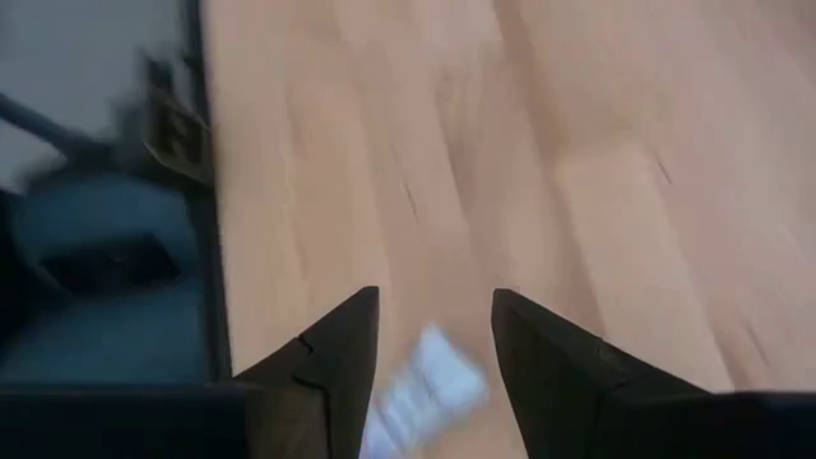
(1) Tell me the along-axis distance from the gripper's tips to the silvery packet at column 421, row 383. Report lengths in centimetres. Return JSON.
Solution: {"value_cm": 6.0}
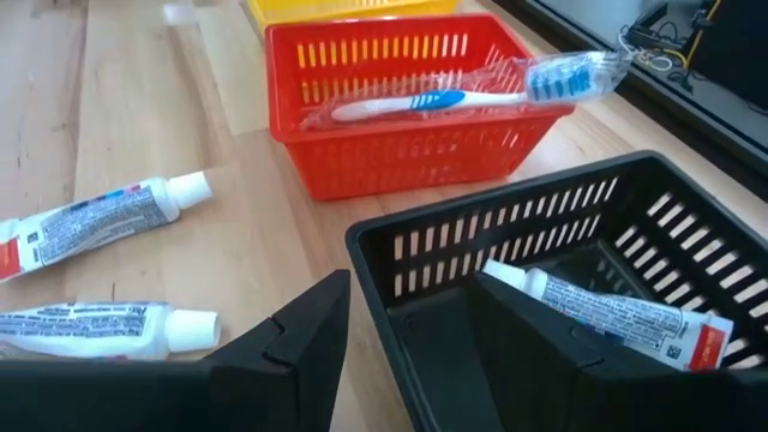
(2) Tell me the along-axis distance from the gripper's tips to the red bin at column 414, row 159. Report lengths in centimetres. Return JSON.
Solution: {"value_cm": 10.5}
